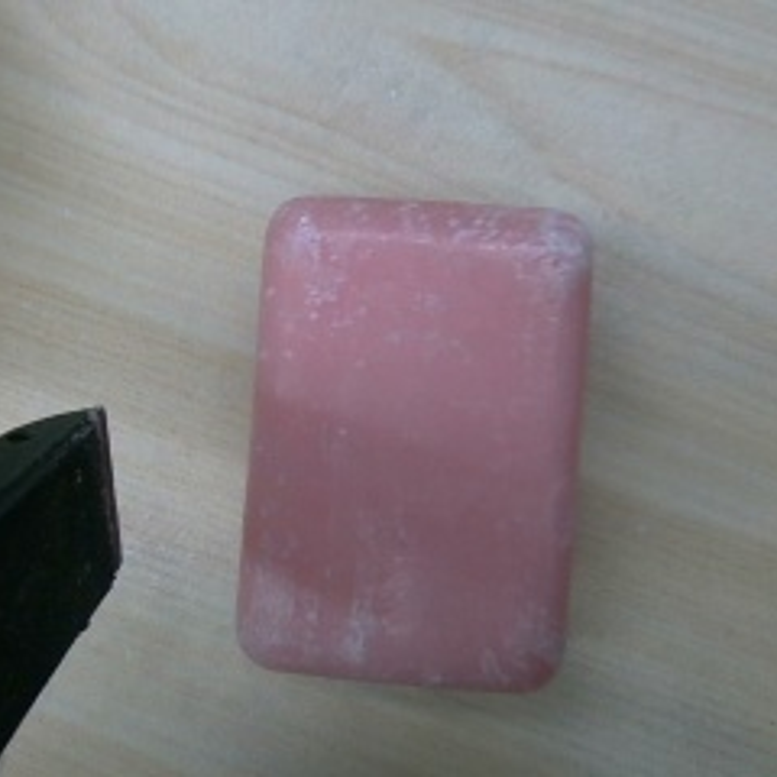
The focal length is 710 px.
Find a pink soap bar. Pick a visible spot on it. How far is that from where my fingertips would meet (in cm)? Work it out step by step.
Where the fingertips would meet: at (449, 429), depth ~ 11.2 cm
Pink soap bar: at (412, 477), depth ~ 10.8 cm
Forward = object depth - fingertip depth = 10.8 - 11.2 = -0.4 cm
Right of the fingertips ~ -0.6 cm
Down from the fingertips ~ 0.7 cm
Straight-line distance = sqrt(forward**2 + right**2 + down**2) = sqrt((-0.4)**2 + (-0.6)**2 + 0.7**2) = 1.0 cm
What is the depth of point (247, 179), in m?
0.139
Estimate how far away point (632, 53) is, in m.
0.134
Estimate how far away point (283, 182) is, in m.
0.139
